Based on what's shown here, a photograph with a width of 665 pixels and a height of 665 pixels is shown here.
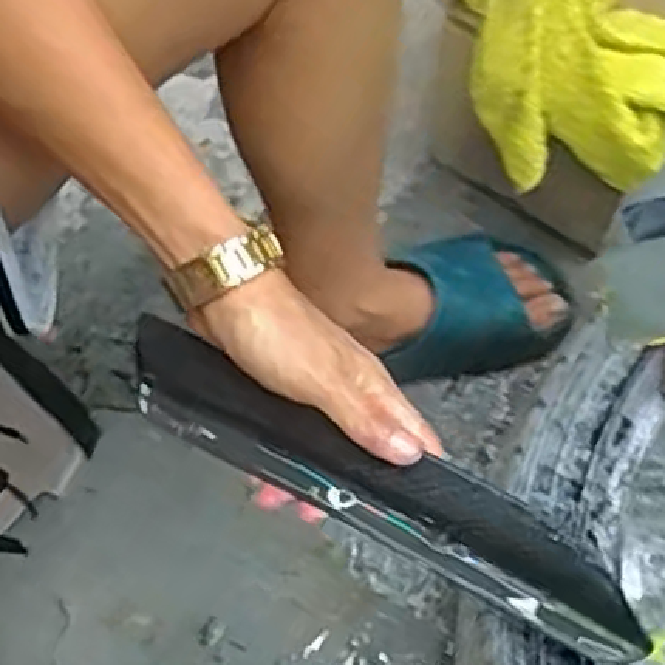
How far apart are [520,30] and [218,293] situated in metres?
0.34

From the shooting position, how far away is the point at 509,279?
2.522 feet

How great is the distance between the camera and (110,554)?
740 mm

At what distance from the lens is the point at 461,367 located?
2.480ft

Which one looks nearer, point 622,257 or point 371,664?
point 622,257

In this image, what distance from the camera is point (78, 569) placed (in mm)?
736

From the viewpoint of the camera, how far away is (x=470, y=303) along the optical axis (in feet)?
2.40

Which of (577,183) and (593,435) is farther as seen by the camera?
(577,183)

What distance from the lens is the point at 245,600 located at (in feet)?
2.37

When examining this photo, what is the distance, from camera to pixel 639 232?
0.58 m

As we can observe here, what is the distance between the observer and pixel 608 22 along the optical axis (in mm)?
649

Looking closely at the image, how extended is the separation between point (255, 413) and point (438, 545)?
0.11 metres

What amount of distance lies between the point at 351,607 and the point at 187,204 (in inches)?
15.58

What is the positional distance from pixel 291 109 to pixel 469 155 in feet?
1.27

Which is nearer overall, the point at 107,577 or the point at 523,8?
the point at 523,8

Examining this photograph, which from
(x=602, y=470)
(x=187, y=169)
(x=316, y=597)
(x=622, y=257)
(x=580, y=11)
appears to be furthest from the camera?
(x=316, y=597)

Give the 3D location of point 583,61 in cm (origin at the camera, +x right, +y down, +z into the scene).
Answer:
(16.6, -17.8, 63.3)

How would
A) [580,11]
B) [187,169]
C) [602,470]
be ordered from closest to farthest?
[187,169], [602,470], [580,11]

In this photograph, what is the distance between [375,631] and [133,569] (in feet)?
0.62

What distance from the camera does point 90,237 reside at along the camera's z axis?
84.2cm

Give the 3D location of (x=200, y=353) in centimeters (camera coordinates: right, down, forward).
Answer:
(-6.4, 1.1, 47.5)

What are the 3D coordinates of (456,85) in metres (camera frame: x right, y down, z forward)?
(0.110, -0.215, 0.850)

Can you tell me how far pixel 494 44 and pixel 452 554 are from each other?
1.232 feet
